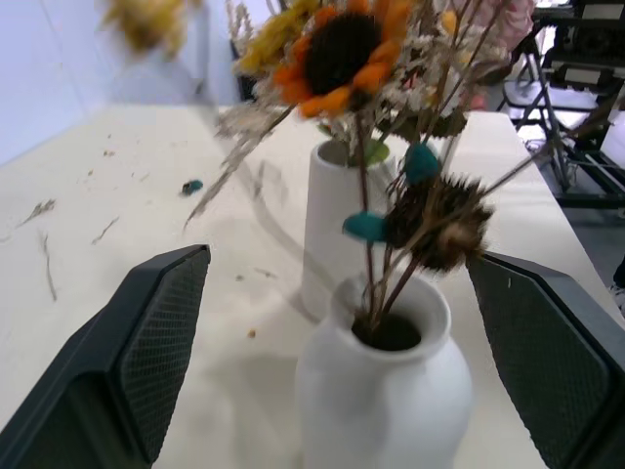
Do you think the short vase @ (x=385, y=391) or pixel (x=231, y=191) is closer to the camera?
1. pixel (x=231, y=191)
2. the short vase @ (x=385, y=391)
2. the short vase @ (x=385, y=391)
Along the viewing direction, how far away is pixel (x=61, y=264)?
1. 12.6 cm
2. 38.0 cm
3. 7.3 cm
4. 21.9 cm
2. 38.0 cm
Judge whether pixel (x=58, y=244) lies more than 20 cm away from the camera.
1. No
2. Yes
2. Yes
Which one is deeper in the image, pixel (x=328, y=147) or pixel (x=371, y=438)?
1. pixel (x=371, y=438)
2. pixel (x=328, y=147)
2. pixel (x=328, y=147)
How far away does pixel (x=41, y=255) sit from the point where this was shot?
1. 39.4 cm
2. 6.7 cm
3. 12.1 cm
4. 21.8 cm
1. 39.4 cm
What's the distance from my viewpoint to pixel (x=604, y=429)?
1. 9.1 cm
2. 6.0 cm
2. 6.0 cm
distance pixel (x=371, y=438) and pixel (x=41, y=255)
1. 39.3 cm
2. 18.5 cm
3. 83.2 cm
1. 39.3 cm
Let me check the distance from pixel (x=604, y=429) to the short vase @ (x=385, y=391).
1. 6.6 cm
2. 4.6 cm
3. 9.3 cm
4. 3.3 cm
3. 9.3 cm
